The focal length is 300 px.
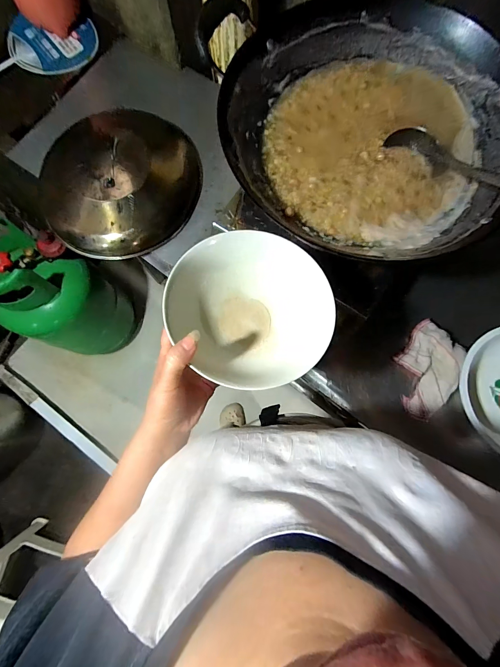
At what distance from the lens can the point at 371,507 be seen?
8.22 inches

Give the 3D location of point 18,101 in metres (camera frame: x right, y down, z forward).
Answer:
(-0.551, -0.553, 0.713)

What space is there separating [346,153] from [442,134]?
0.147 meters

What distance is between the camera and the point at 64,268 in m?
0.910

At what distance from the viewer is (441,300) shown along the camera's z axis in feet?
1.822

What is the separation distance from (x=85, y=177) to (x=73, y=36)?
1.571 feet

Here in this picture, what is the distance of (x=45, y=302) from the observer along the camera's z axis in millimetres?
913

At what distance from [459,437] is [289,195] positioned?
0.507m

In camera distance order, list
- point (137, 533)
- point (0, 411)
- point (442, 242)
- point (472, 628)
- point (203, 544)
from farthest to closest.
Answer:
1. point (0, 411)
2. point (442, 242)
3. point (137, 533)
4. point (203, 544)
5. point (472, 628)

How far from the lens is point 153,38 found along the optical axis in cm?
69.4

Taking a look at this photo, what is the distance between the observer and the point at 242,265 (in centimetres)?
36.6

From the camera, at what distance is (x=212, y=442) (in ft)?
0.919

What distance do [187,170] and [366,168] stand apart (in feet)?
1.228

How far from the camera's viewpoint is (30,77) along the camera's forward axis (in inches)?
27.94

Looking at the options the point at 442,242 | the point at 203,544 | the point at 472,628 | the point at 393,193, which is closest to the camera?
the point at 472,628

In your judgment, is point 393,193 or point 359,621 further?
point 393,193

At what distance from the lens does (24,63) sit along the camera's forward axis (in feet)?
2.348

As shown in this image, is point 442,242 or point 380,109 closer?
point 442,242

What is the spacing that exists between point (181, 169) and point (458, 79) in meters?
0.479

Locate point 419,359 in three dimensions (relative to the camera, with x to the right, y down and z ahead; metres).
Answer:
(0.304, 0.046, 0.537)

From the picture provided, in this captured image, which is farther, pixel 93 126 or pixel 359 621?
pixel 93 126

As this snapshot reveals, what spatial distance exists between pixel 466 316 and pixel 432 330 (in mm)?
59

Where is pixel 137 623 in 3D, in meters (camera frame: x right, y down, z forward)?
(-0.060, 0.155, 0.159)
